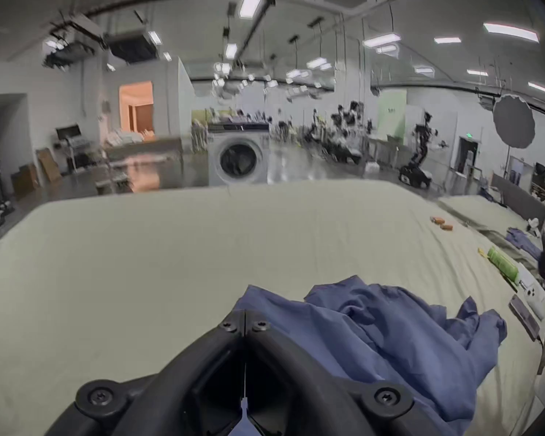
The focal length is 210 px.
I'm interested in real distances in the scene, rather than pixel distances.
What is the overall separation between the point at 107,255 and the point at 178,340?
0.301m

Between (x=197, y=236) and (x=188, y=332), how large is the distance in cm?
27.7

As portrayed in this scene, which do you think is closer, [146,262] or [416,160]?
[146,262]

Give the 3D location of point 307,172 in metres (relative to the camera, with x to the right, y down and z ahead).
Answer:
(0.629, -0.797, 3.611)

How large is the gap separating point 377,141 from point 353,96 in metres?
2.623

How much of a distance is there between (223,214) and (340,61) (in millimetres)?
7684

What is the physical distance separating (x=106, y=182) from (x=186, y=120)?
4.964 m

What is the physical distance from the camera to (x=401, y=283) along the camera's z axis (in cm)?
38.3

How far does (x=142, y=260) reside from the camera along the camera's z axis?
0.384 m

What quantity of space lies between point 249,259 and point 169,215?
0.328 meters

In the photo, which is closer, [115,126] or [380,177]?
[380,177]

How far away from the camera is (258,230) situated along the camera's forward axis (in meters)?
0.544

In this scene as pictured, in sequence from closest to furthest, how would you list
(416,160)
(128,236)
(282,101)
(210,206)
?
(128,236)
(210,206)
(416,160)
(282,101)

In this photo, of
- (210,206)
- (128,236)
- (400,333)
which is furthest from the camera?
(210,206)

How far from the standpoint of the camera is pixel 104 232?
0.459 m

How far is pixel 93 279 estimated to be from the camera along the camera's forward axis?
0.986 feet

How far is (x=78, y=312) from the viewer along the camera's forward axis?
0.223 meters

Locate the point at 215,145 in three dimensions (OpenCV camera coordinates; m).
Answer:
(-0.501, -0.659, 1.743)

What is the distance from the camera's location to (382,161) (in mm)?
5437

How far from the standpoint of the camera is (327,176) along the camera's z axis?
349.4 cm

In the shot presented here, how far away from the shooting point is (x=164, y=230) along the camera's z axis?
503 mm

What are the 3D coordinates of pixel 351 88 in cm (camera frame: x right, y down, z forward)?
(277.9, -427.3, 582.1)

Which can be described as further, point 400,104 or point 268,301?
point 400,104
